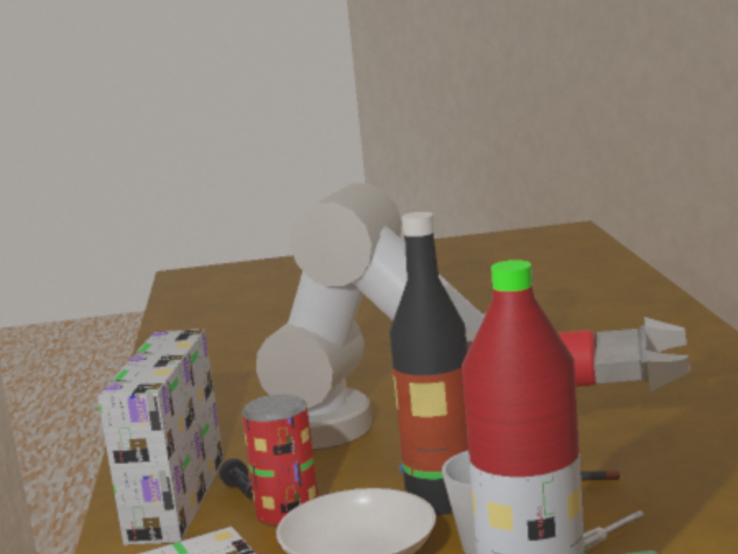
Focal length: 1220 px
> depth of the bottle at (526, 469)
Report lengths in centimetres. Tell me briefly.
Looks like 92 cm.
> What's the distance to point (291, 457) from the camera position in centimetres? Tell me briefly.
The depth is 121 cm.
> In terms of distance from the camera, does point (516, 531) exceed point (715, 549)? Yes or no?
No
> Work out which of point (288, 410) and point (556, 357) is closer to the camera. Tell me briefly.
Going with point (556, 357).
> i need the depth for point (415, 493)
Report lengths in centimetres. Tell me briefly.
Estimated at 123 cm.
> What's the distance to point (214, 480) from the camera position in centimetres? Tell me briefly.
Point (214, 480) sits about 136 cm away.
